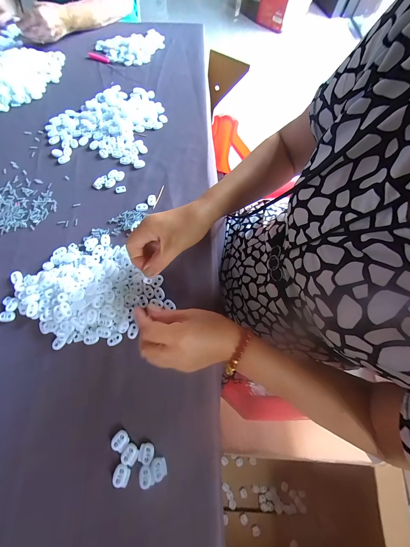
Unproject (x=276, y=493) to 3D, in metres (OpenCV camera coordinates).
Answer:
(0.216, 0.669, 0.737)

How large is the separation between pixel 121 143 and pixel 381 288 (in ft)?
1.684

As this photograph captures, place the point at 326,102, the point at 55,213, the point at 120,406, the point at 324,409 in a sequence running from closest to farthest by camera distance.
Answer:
the point at 326,102, the point at 324,409, the point at 120,406, the point at 55,213

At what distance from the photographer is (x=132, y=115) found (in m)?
0.467

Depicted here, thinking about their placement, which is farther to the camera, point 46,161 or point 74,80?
point 74,80

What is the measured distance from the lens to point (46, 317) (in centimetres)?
32.6

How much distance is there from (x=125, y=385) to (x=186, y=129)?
0.530 m

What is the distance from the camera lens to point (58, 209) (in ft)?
1.298

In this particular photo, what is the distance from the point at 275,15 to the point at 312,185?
2289 mm

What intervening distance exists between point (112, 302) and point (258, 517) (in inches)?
32.53

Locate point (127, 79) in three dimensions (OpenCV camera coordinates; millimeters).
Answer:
(-202, -512, 527)

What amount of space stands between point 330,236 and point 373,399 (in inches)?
7.80

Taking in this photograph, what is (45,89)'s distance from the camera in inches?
19.23

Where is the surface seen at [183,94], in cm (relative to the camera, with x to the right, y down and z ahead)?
(-5.7, -47.9, 54.5)

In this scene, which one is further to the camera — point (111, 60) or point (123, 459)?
point (111, 60)

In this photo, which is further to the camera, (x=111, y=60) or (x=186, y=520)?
(x=111, y=60)

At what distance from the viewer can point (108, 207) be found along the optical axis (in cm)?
40.9

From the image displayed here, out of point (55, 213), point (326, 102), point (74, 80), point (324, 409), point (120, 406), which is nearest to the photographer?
point (326, 102)

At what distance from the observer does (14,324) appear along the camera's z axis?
33.3 cm

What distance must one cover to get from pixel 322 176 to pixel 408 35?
109 mm

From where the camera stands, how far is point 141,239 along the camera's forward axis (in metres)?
0.282

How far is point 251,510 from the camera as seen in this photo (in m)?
0.716

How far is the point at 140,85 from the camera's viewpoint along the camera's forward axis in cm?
51.2
